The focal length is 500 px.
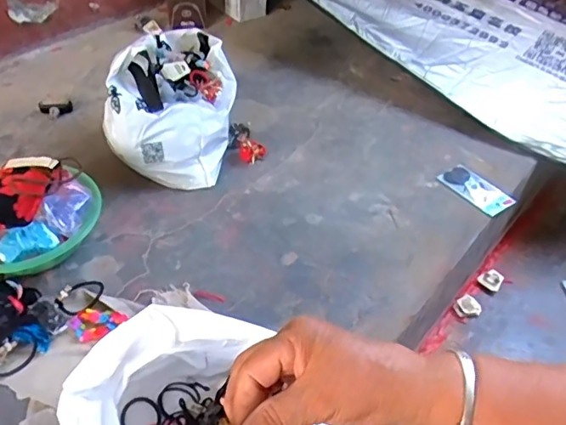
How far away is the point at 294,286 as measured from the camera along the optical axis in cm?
81.3

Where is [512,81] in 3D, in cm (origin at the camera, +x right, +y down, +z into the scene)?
(55.9, -31.9, 122.8)

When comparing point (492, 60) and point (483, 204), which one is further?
point (492, 60)

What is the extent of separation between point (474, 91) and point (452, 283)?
547 mm

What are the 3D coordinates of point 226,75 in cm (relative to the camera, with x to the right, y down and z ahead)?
(-11.9, -28.9, 106.1)

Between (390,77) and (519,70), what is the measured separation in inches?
12.33

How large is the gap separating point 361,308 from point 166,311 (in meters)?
0.33

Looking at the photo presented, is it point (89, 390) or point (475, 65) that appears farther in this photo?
point (475, 65)

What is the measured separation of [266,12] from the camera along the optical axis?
65.04 inches

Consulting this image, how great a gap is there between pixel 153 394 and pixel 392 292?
38.6 cm

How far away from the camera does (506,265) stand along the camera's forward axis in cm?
110.1

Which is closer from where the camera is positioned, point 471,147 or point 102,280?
point 102,280

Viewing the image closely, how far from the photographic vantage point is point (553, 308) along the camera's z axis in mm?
1030

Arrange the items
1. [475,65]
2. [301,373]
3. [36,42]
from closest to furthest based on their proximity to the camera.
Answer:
1. [301,373]
2. [475,65]
3. [36,42]

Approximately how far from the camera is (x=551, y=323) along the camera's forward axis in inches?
39.40

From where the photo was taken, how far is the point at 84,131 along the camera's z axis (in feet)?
3.62

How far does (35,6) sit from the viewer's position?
4.391 feet

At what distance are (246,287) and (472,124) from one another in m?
0.67

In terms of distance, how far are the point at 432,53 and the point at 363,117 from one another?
0.901ft

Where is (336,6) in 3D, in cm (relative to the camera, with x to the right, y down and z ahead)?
(14.2, -54.1, 132.4)

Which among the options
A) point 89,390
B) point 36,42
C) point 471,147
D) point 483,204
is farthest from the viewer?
point 36,42

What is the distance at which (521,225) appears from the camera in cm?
118.6

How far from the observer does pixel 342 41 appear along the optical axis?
58.01 inches
